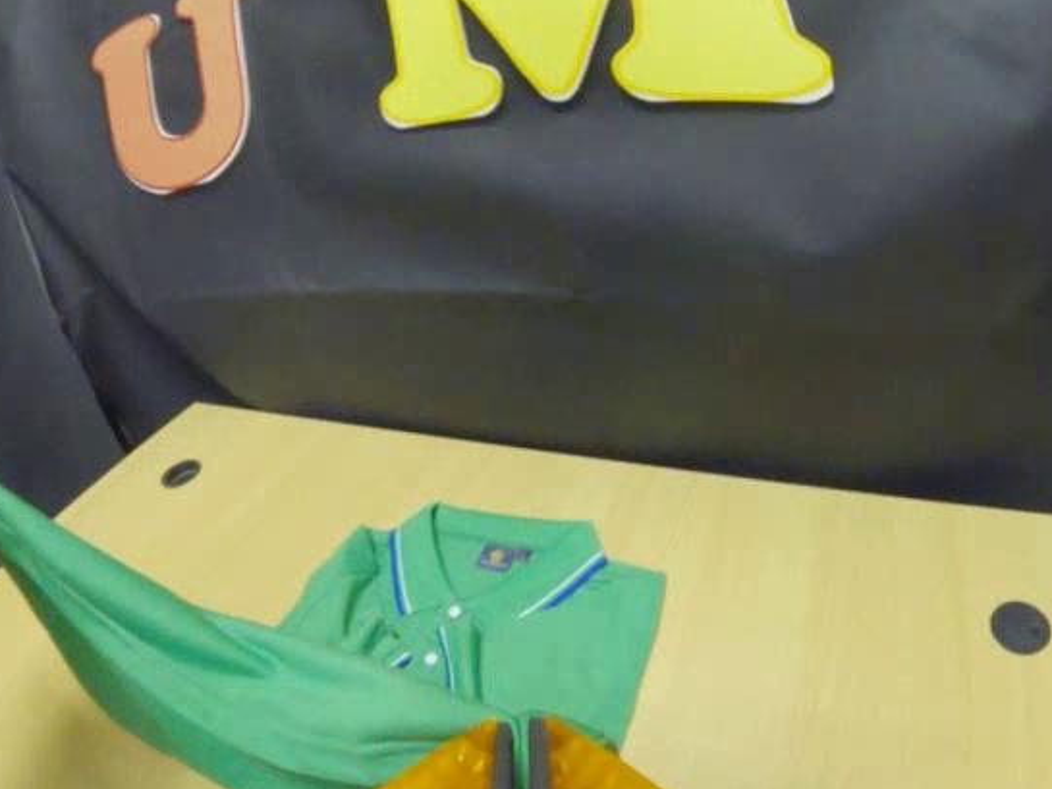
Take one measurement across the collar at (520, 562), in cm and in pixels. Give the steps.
Physical size ≈ 18.1 cm
Edge pixels: (384, 558), (604, 565)
Size in the image = √((604 − 384)² + (565 − 558)²) = 220 px
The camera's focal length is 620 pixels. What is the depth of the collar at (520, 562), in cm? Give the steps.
Depth = focal length × physical size / size in the image = 620 × 18.1 / 220 = 51.0 cm
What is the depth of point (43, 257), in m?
0.70
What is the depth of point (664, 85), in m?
0.34
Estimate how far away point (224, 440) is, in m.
0.74
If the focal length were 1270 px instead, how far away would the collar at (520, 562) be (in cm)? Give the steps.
Depth = focal length × physical size / size in the image = 1270 × 18.1 / 220 = 104.5 cm
